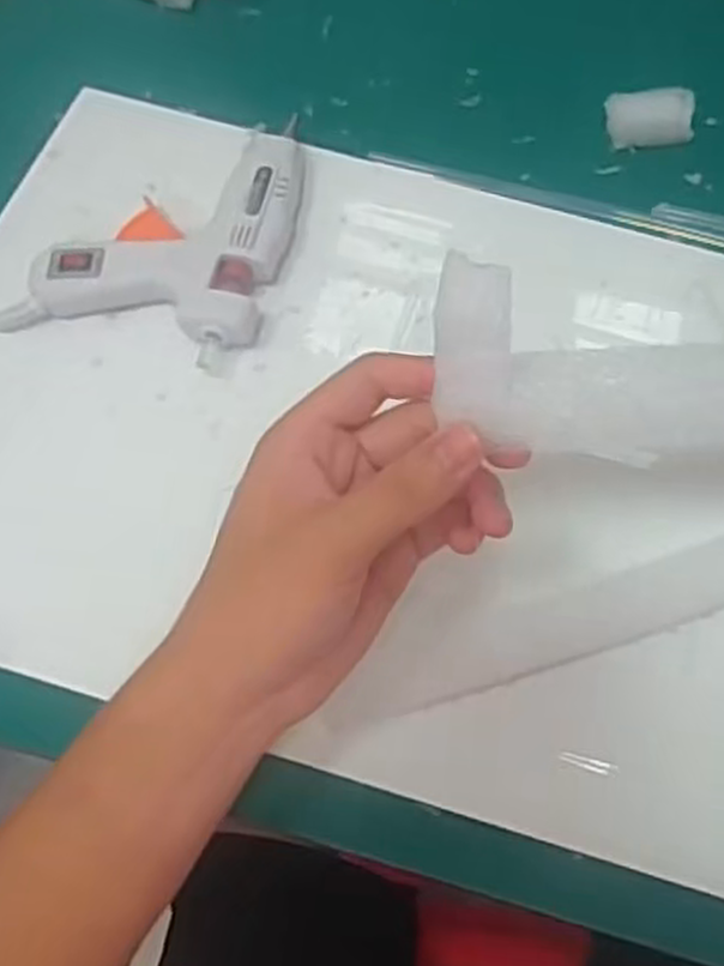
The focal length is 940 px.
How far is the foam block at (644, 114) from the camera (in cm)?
52.7
